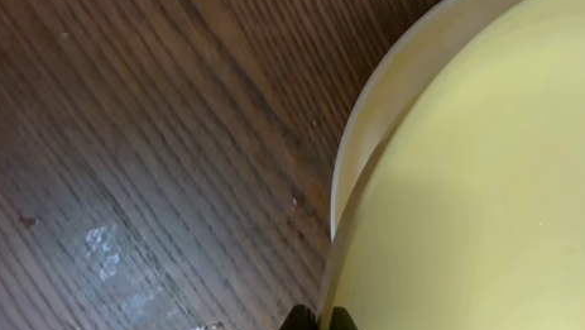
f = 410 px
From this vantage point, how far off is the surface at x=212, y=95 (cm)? 17.3 centimetres, roughly.
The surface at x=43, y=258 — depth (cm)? Depth: 18.5 centimetres.
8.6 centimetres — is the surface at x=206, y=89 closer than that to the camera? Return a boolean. False
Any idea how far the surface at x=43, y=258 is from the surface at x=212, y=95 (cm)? Looks like 10.5 centimetres.
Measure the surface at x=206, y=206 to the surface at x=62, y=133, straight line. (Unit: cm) Close to 6.7 centimetres.
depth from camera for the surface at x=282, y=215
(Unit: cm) About 18.0 centimetres from the camera.
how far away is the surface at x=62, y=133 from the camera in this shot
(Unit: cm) Somewhere near 17.7 centimetres.
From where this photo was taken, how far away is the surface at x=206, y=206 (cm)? Its depth is about 18.0 centimetres.
